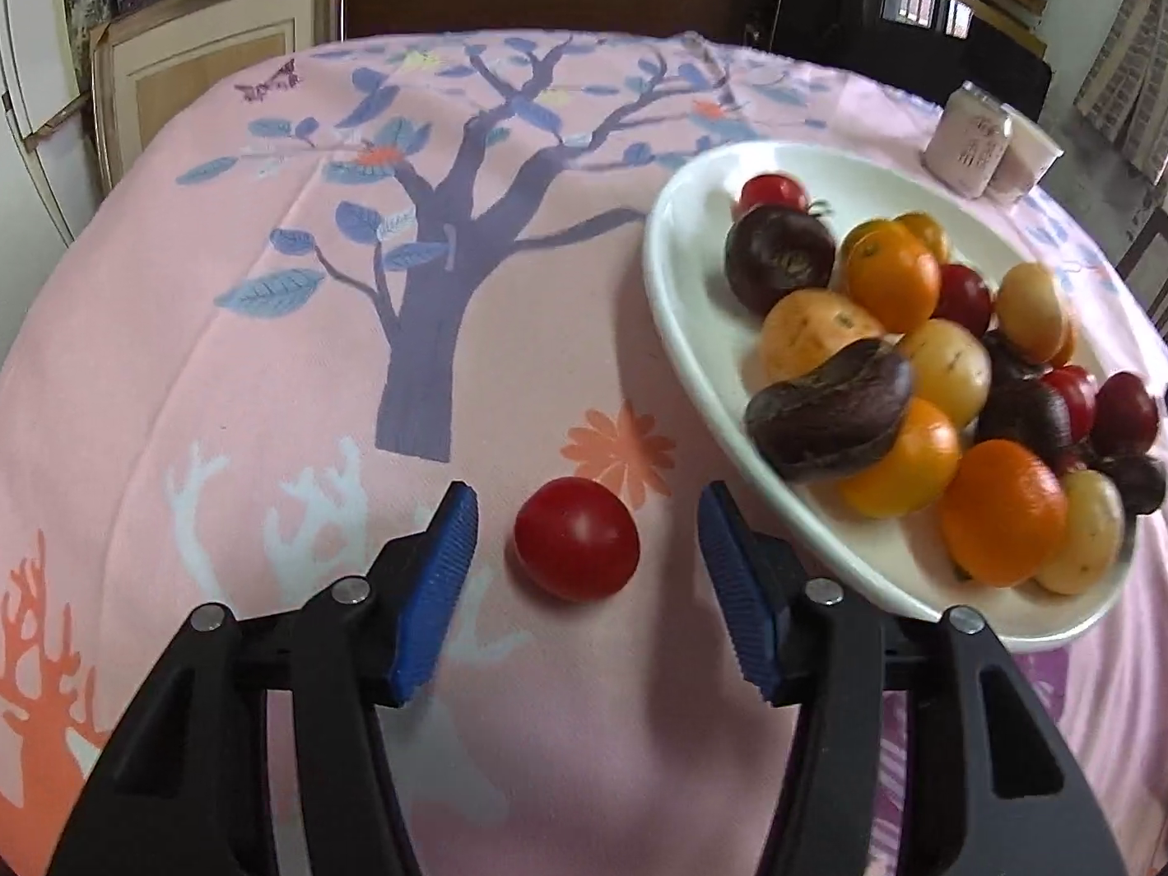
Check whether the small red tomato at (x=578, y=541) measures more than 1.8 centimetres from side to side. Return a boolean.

true

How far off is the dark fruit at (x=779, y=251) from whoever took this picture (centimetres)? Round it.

16 centimetres.

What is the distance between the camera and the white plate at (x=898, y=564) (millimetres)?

It's roughly 119 millimetres from the lens.

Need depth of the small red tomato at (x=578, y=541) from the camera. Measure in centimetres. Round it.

11 centimetres.

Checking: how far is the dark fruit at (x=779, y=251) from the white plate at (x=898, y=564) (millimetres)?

It's about 107 millimetres.

